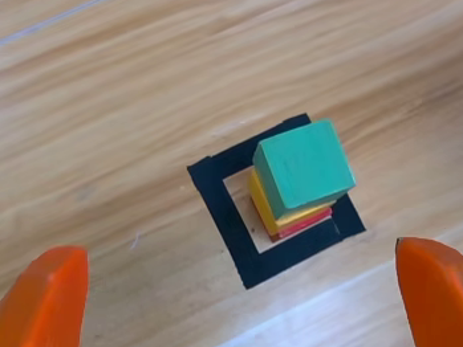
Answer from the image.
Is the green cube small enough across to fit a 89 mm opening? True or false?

true

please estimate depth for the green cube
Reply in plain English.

The range from the camera to the green cube is 303 mm.

